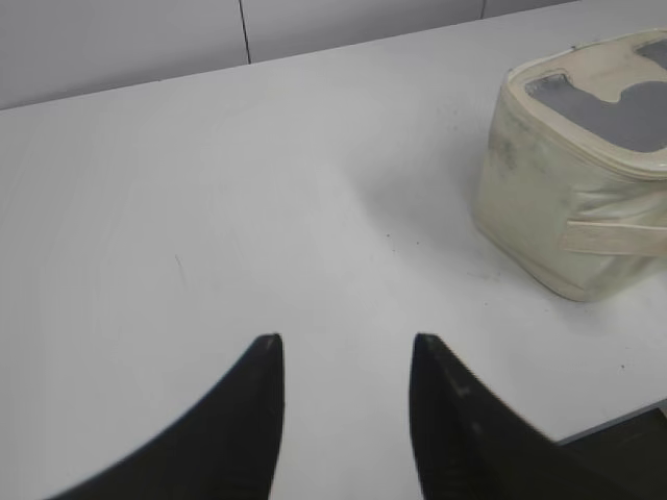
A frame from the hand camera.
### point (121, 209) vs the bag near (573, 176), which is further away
Point (121, 209).

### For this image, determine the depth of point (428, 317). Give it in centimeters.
41.6 centimeters.

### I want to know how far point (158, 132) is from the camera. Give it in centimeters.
59.6 centimeters.

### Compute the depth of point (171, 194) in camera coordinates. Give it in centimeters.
52.3 centimeters.

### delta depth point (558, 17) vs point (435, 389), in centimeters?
67.3 centimeters.

